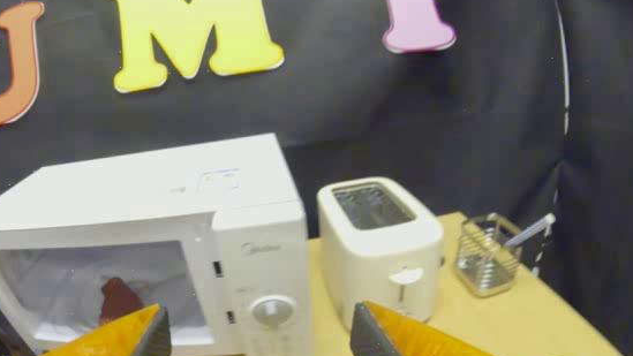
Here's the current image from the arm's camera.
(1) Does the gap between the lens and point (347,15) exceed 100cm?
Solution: no
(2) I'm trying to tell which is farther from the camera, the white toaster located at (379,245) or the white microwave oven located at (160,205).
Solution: the white toaster
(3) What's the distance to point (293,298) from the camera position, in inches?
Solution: 12.8in
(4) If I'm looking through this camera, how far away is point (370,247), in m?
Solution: 0.408m
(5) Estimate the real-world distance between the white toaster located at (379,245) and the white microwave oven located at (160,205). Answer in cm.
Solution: 24.4cm
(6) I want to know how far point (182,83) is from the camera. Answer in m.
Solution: 0.679m
